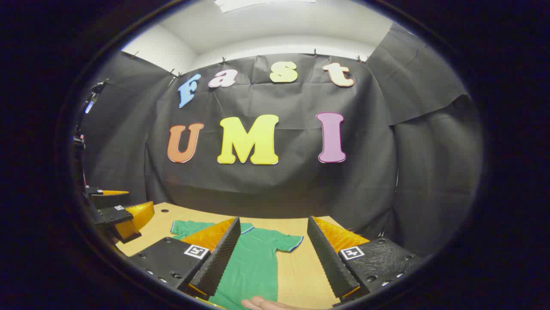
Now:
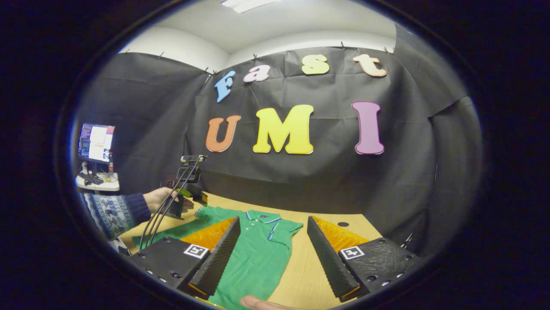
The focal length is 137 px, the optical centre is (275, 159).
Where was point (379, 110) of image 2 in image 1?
[342, 120]
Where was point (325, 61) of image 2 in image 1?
[294, 69]
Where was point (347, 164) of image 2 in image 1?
[311, 172]
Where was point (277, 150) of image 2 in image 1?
[242, 160]
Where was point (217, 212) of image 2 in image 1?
[191, 227]
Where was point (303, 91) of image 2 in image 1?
[268, 99]
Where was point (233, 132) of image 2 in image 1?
[196, 142]
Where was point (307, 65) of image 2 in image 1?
[275, 72]
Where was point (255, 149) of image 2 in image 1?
[219, 159]
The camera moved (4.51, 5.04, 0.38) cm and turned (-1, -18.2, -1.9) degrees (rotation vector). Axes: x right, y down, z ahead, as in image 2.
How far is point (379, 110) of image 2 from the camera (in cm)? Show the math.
In image 1: (342, 120)
Lens distortion: too large to triangulate
Depth: about 51.7 cm
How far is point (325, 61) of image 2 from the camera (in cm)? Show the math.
In image 1: (294, 69)
Lens distortion: too large to triangulate
Depth: about 71.4 cm
